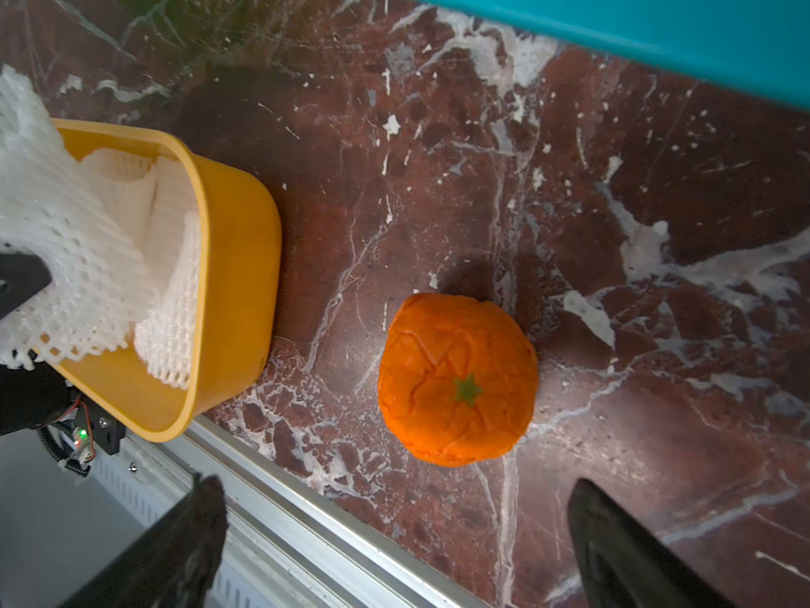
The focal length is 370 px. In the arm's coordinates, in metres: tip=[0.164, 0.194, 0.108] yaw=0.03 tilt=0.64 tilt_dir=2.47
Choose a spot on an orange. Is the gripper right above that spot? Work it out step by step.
Orange: at (460, 365)
Going straight down, the gripper lands at: (450, 431)
Gap right in the picture: about 0.003 m
Gap up in the picture: about 0.022 m
Picture right, in the arm's axes = (cos(yaw), sin(yaw)) = (cos(0.03), sin(0.03)) = (1.000, 0.030)
Picture up, in the arm's axes = (-sin(yaw), cos(yaw)) = (-0.030, 1.000)
Move = gap right * picture right + gap up * picture up = 0.003 * (1.000, 0.030) + 0.022 * (-0.030, 1.000) = (0.002, 0.022) m
Goal = tip + move = (0.164, 0.194) + (0.002, 0.022) = (0.166, 0.216) m
Distance to move = sqrt(0.002^2 + 0.022^2) = 0.022 m
Lined up (within 0.02 m)? 0.022 >= 0.02, so no
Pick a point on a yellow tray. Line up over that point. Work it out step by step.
Yellow tray: at (240, 222)
Going straight down, the gripper lands at: (450, 431)
Gap right in the picture: about -0.127 m
Gap up in the picture: about 0.075 m
Picture right, in the arm's axes = (cos(yaw), sin(yaw)) = (cos(0.03), sin(0.03)) = (1.000, 0.030)
Picture up, in the arm's axes = (-sin(yaw), cos(yaw)) = (-0.030, 1.000)
Move = gap right * picture right + gap up * picture up = -0.127 * (1.000, 0.030) + 0.075 * (-0.030, 1.000) = (-0.129, 0.071) m
Goal = tip + move = (0.164, 0.194) + (-0.129, 0.071) = (0.035, 0.265) m
Distance to move = sqrt((-0.129)^2 + 0.071^2) = 0.147 m
Lined up to begin with (within 0.02 m)? 0.147 >= 0.02, so no
